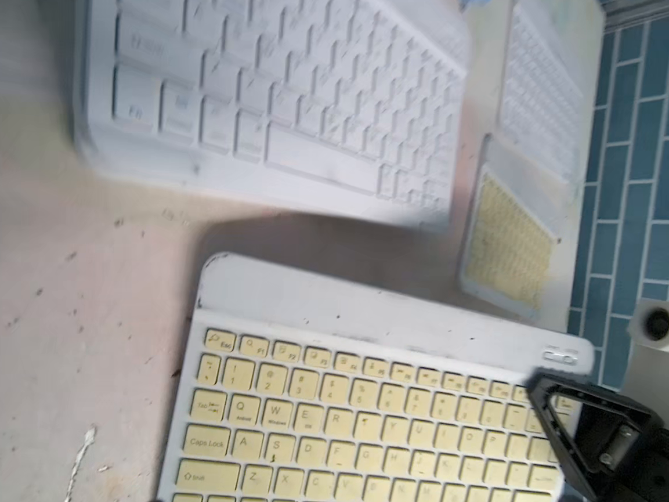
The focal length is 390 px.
Judge whether point [568, 168] lies more than 130 cm away from the camera.
=> No.
Judge whether point [81, 176] lies more than 10 cm away from the camera.
=> Yes.
Judge whether point [434, 389] lies more than 40 cm away from the camera.
=> No.
Judge whether point [301, 50] lies more than 30 cm away from the camera.
=> No.
Judge whether point [375, 292] lies more than 30 cm away from the camera.
=> No.
Judge whether point [107, 179] lies more than 7.5 cm away from the camera.
=> Yes.
What's the depth to point [337, 98]? Tell me briefly.
=> Around 22.2 cm.
